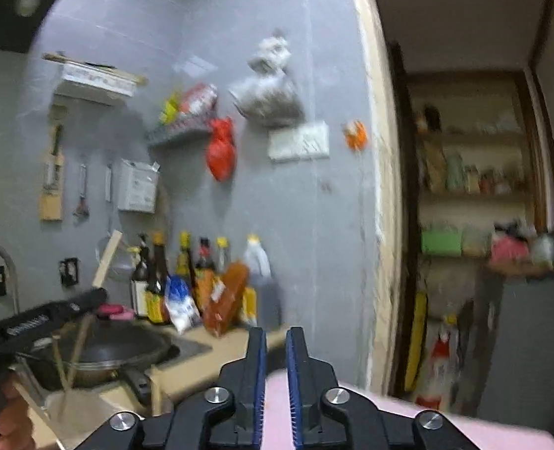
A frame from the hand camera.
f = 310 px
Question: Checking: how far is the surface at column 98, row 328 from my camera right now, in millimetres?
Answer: 554 mm

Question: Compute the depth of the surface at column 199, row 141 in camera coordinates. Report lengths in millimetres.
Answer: 1011 mm

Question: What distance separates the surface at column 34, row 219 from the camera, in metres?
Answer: 0.658 m

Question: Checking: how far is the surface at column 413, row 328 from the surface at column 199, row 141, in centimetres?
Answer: 144.2 cm

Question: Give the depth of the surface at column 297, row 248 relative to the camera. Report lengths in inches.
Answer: 31.8 in

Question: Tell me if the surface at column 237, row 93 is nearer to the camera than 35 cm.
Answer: No

